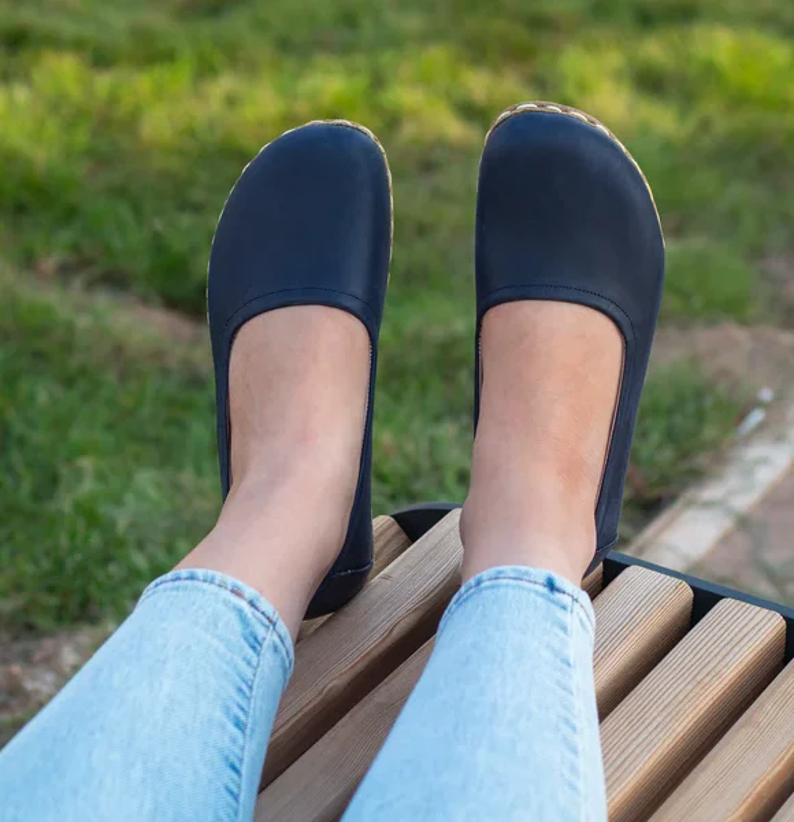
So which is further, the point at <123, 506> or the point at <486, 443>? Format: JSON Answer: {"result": "point at <123, 506>"}
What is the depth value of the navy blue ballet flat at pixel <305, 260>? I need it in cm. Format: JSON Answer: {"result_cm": 75.1}
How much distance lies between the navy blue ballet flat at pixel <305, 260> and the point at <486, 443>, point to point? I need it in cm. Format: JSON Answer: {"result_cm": 14.4}
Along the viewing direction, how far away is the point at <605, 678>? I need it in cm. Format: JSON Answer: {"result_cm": 62.0}
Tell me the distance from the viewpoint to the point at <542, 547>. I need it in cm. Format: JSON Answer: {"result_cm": 60.0}
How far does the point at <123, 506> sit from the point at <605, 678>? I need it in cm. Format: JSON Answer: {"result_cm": 36.2}
